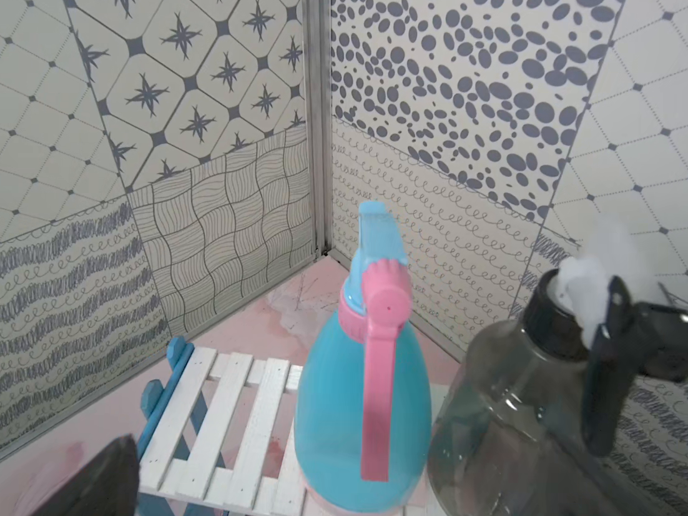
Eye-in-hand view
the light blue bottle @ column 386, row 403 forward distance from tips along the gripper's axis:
0.04 m
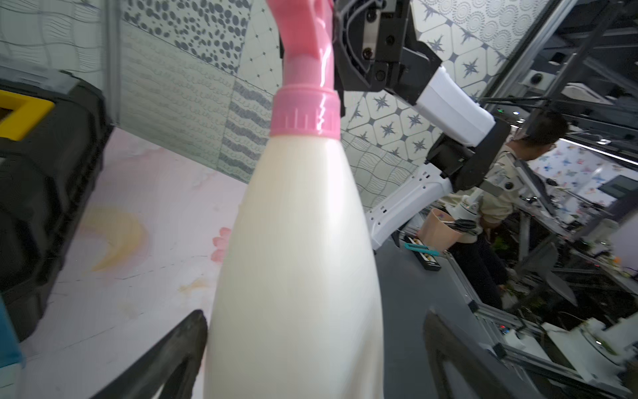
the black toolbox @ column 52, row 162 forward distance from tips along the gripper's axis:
0.20 m
